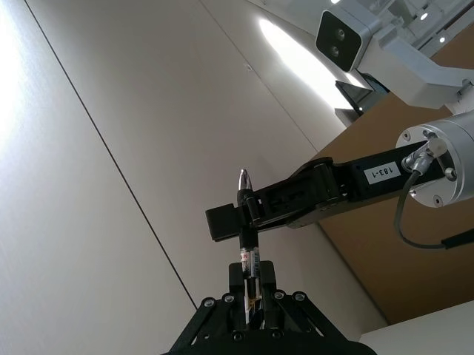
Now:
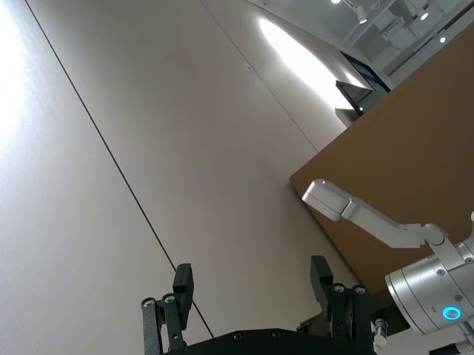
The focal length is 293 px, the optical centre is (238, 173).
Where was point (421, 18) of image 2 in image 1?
[421, 18]
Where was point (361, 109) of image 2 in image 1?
[360, 109]
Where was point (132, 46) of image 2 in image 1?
[131, 46]
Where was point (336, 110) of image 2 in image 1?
[336, 110]
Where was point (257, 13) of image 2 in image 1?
[257, 13]
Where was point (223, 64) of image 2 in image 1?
[223, 64]
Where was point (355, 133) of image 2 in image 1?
[357, 131]
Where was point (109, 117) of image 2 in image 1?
[108, 117]
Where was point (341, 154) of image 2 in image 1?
[341, 154]
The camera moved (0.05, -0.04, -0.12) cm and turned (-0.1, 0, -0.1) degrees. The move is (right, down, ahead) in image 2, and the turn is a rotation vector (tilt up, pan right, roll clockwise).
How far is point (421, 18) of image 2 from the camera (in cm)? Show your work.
Same point in image 1: (421, 18)
Lens distortion: small
Corrected for the turn = (421, 18) rotated by (0.1, 0, 0.1) degrees = (421, 18)
Disparity in x = 421 - 421 = 0 px, too small to triangulate
Estimated depth ~ 384.9 cm
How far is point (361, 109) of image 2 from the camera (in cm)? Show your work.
Same point in image 1: (360, 109)
Lens distortion: small
Corrected for the turn = (360, 109) rotated by (0.1, 0, 0.1) degrees = (360, 109)
Disparity in x = 360 - 361 = -1 px, too small to triangulate
Estimated depth ~ 211.9 cm
